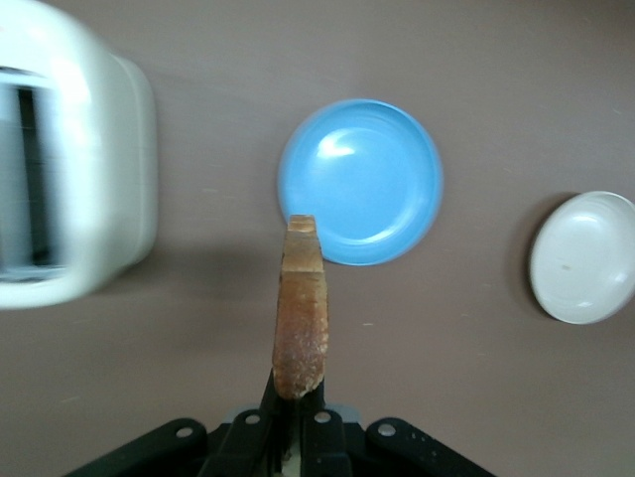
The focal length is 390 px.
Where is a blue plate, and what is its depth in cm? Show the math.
Location: (360, 166)
Opposite edges: (303, 122), (419, 238)
Size in the image = √((419 - 303)² + (238 - 122)²) = 164 px
Physical size ≈ 20.4 cm
Depth = focal length × physical size / size in the image = 390 × 20.4 / 164 = 48.5 cm
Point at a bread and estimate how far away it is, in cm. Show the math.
Location: (301, 342)
Opposite edges: (278, 306), (326, 310)
Size in the image = √((326 - 278)² + (310 - 306)²) = 48 px
Physical size ≈ 1.6 cm
Depth = focal length × physical size / size in the image = 390 × 1.6 / 48 = 13.0 cm
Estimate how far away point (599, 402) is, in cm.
64.4
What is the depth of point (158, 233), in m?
0.448
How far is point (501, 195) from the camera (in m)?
0.532
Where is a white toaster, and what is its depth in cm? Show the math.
Location: (77, 128)
Opposite edges: (78, 23), (78, 296)
Size in the image = 296 - 23 = 273 px
Physical size ≈ 20.0 cm
Depth = focal length × physical size / size in the image = 390 × 20.0 / 273 = 28.6 cm
